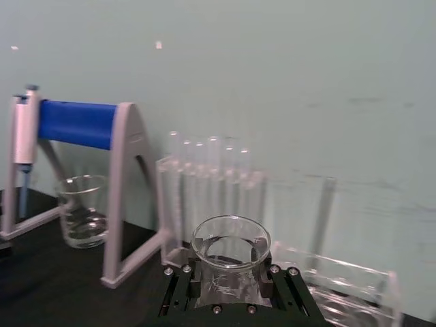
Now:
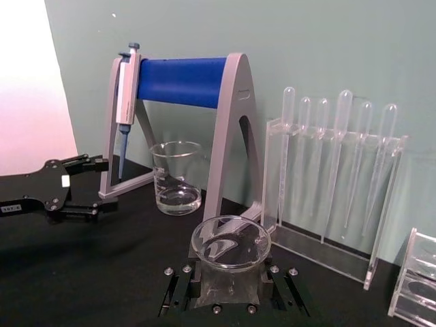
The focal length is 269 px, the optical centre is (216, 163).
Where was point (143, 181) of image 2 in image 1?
[51, 216]
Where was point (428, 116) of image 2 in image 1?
[277, 153]
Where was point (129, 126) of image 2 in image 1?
[30, 165]
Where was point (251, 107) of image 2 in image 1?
[145, 147]
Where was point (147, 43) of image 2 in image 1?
[52, 79]
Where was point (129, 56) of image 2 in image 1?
[26, 97]
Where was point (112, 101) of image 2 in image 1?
[11, 139]
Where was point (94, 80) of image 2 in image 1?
out of view
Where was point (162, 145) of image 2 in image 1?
[69, 180]
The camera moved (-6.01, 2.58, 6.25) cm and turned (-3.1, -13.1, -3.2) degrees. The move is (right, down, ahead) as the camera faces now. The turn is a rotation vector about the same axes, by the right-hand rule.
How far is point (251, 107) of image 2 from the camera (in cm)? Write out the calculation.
Match in image 1: (145, 147)
Lens distortion: small
With the camera's turn undone = (145, 147) rotated by (3.1, 13.1, 3.2) degrees = (209, 131)
Shift in x = 209 - 251 = -42 px
Pixels from centre = 209 - 216 = -7 px
Depth = (focal length * move right - pixels from centre * move ahead) / shift = (269 * (-6.01) - (-7) * 6.25) / (-42) = (-1616.69 - (-43.75)) / (-42) = -1572.94 / (-42) = 37.5 cm
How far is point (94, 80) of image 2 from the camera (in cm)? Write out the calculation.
Match in image 1: out of view, so can't triangulate
Estimated depth ~ 77.0 cm
